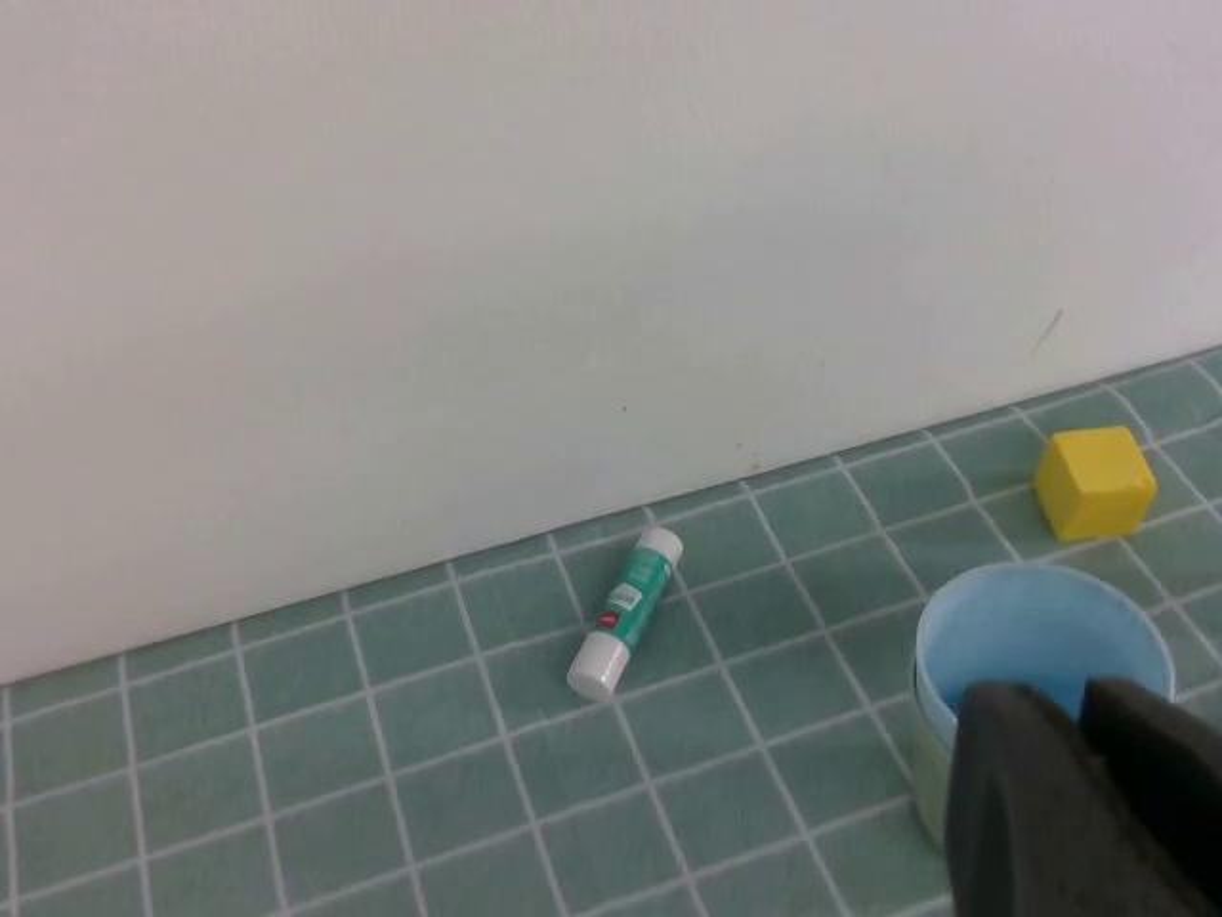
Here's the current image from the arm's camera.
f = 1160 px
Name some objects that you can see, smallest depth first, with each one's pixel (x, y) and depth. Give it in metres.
- blue cup: [1051, 629]; 0.399 m
- green glue stick: [604, 654]; 0.480 m
- yellow block: [1089, 484]; 0.501 m

